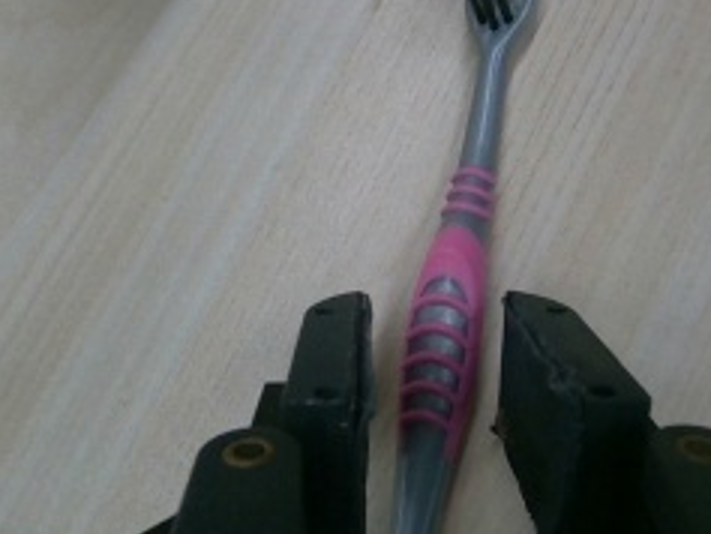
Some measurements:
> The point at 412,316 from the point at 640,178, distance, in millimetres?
Approximately 53 millimetres.
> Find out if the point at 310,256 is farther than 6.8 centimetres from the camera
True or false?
true
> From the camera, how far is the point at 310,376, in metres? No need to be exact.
Maybe 0.08 metres.
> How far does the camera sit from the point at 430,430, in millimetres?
Close to 93 millimetres.
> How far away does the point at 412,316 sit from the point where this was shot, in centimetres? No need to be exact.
Depth: 10 centimetres.
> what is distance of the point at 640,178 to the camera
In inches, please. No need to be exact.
About 5 inches.
